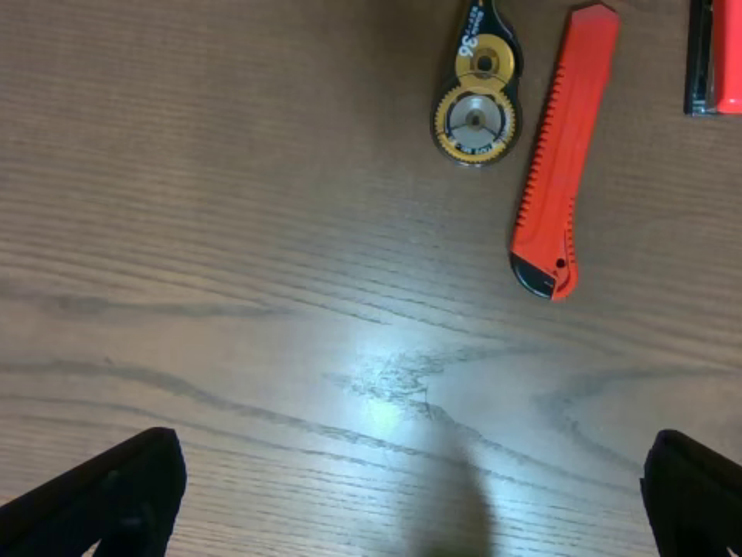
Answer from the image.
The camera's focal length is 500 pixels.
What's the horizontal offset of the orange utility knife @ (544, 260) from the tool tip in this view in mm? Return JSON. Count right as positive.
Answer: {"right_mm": 72}
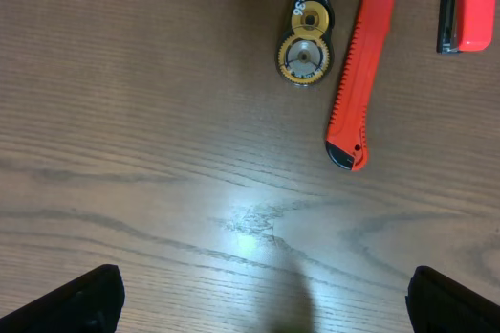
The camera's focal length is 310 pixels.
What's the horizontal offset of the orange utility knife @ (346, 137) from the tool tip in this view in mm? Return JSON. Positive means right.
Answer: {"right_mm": 70}
